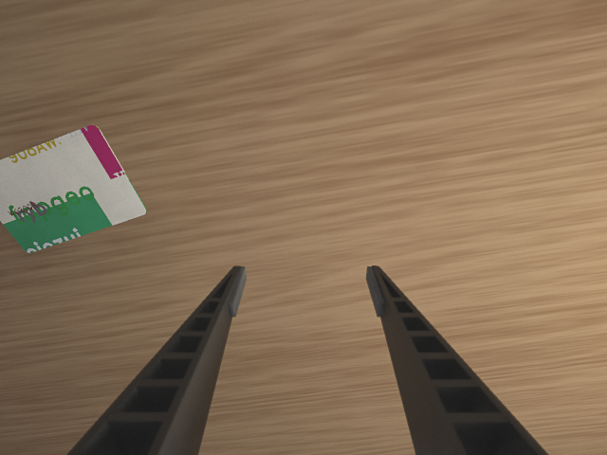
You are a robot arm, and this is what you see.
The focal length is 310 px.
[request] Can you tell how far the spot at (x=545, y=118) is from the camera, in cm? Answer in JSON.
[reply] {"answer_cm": 16.5}
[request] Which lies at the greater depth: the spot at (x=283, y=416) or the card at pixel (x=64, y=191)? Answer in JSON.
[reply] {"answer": "spot at (x=283, y=416)"}
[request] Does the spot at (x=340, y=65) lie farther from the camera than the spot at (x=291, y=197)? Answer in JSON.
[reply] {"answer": false}
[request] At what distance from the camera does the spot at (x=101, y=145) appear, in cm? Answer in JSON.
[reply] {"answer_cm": 16.9}
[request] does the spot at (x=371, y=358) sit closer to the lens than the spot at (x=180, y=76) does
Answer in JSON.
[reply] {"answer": false}
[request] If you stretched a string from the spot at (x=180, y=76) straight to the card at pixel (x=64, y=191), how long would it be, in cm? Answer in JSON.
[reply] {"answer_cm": 9.6}
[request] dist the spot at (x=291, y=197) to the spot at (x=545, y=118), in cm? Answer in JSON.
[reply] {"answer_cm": 14.2}
